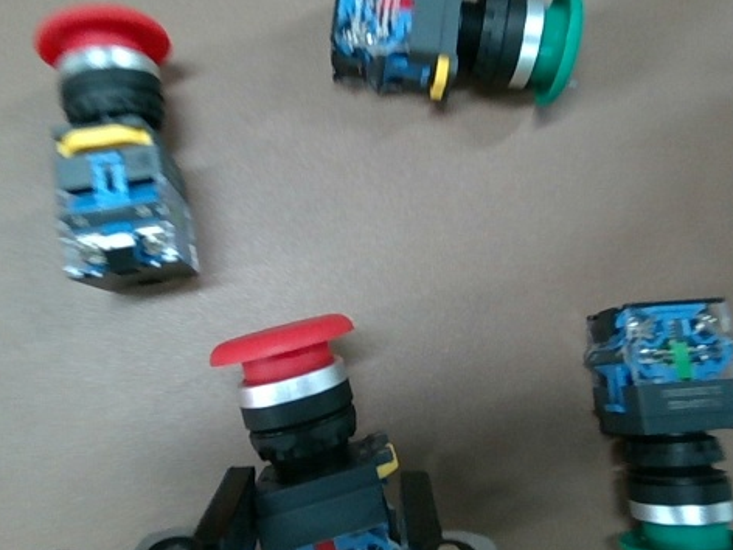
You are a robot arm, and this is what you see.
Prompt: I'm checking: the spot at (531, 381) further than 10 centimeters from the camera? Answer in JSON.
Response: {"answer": true}

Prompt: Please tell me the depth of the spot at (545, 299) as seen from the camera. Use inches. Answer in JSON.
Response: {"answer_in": 8.1}

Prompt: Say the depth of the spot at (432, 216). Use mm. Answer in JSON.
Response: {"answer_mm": 206}

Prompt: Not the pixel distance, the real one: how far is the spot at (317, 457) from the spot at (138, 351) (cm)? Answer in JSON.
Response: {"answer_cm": 7.3}

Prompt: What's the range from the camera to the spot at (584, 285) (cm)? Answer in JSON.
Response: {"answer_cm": 20.8}

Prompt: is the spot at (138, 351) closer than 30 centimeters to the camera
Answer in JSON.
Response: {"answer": true}

